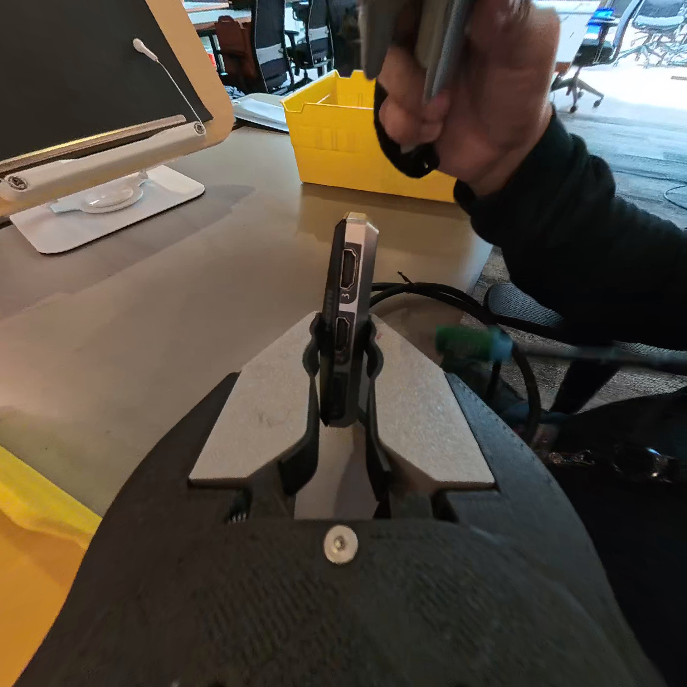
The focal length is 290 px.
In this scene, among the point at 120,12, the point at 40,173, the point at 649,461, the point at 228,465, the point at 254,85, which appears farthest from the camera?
the point at 254,85

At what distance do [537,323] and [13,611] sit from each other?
476 mm

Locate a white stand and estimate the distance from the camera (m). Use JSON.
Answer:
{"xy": [107, 160], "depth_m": 0.293}

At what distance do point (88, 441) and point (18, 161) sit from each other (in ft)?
0.89

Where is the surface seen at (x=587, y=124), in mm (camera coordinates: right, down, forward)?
(2391, -2148, 2826)

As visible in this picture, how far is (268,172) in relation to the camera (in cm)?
48.6

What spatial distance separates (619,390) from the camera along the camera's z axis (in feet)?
3.52

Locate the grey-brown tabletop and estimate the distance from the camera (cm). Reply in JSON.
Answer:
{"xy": [149, 316], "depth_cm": 28.3}

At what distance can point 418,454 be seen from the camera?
0.227ft

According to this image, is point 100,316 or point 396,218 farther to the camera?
point 396,218

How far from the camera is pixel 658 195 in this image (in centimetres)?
195.1

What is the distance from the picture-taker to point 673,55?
13.560 feet

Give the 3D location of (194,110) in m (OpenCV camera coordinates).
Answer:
(-0.185, -0.290, 0.358)

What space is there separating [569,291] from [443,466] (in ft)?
0.86

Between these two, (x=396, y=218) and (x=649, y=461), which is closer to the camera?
(x=649, y=461)

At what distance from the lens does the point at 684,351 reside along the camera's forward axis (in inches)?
10.54

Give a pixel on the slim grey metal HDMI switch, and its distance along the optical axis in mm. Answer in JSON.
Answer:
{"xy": [351, 282], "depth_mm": 119}

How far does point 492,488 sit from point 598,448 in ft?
0.78

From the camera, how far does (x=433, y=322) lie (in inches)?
10.63

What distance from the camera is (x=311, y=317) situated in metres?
0.12
